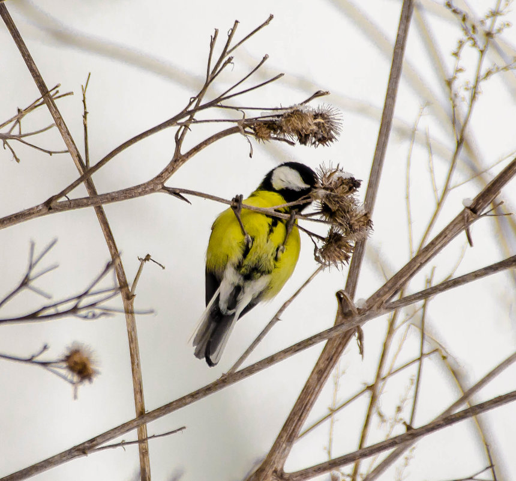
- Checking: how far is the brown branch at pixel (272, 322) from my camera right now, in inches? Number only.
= 17.2
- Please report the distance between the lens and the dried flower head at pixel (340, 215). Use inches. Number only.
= 15.8
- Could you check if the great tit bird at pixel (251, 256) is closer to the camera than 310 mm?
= nope
